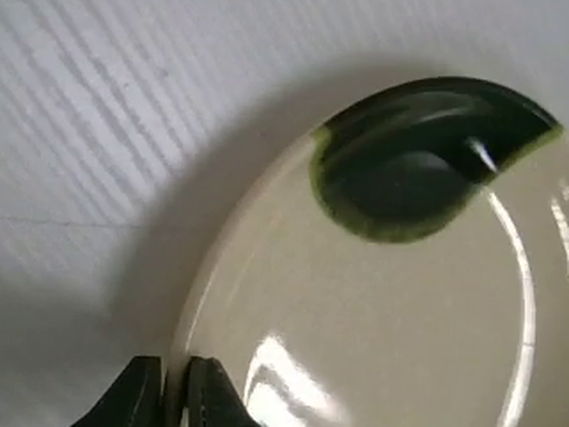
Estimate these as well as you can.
The spot at pixel (41, 108) further away than the spot at pixel (357, 131)? Answer yes or no.

No.

Does the camera see the spot at pixel (348, 411) at a greater distance than the spot at pixel (562, 238)? Answer yes or no.

No.

Depth of the spot at pixel (353, 332) from the viewer?

17.7 centimetres.

Quick one: depth of the spot at pixel (328, 6)?

15.5 centimetres.

How far does the spot at pixel (536, 224) lie from the point of view of this shot?

20.7 centimetres.

Roughly how far is the spot at pixel (328, 6) from the spot at pixel (41, 108) in the actual scene?

6.6 centimetres.

